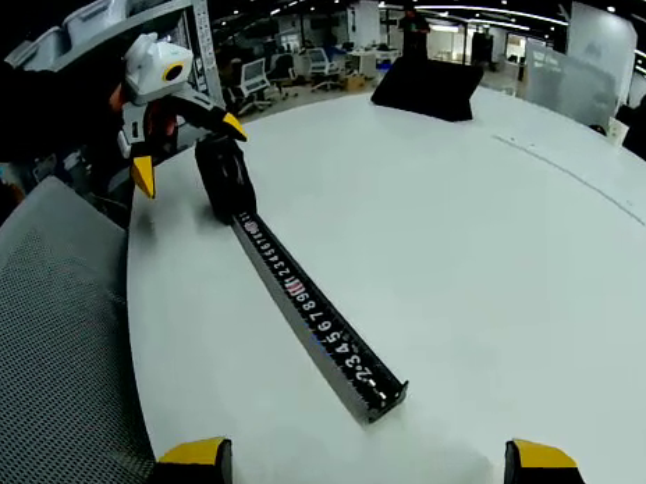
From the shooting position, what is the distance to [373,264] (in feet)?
0.72

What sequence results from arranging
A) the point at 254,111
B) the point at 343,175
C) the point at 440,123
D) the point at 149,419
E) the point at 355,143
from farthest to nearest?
the point at 254,111, the point at 440,123, the point at 355,143, the point at 343,175, the point at 149,419

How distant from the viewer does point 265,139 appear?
48.5 cm

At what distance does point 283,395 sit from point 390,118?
48.8 centimetres

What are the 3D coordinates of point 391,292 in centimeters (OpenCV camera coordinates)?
(4.7, 3.5, 19.7)

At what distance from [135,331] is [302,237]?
0.17 m

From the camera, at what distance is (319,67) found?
396.4cm

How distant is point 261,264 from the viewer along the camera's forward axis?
236mm

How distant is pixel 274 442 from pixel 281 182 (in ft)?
0.91

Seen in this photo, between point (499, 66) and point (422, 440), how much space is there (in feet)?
18.98

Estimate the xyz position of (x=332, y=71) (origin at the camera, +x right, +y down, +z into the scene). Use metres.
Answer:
(0.035, -2.600, 3.936)

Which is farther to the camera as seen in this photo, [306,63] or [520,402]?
[306,63]

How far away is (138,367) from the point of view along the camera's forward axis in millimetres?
181

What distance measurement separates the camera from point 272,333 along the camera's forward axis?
0.616ft

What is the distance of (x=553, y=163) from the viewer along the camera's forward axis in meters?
0.34

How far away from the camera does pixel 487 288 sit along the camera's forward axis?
0.19 m

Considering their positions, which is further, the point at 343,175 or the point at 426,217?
the point at 343,175

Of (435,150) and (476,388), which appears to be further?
(435,150)

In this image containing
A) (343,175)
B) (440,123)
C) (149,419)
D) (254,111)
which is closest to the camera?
(149,419)

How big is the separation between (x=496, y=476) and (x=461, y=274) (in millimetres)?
144

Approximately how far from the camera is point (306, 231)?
26.4cm

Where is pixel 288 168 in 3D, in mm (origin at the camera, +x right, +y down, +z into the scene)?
(-45, -95, 372)

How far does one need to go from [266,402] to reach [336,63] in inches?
184.58
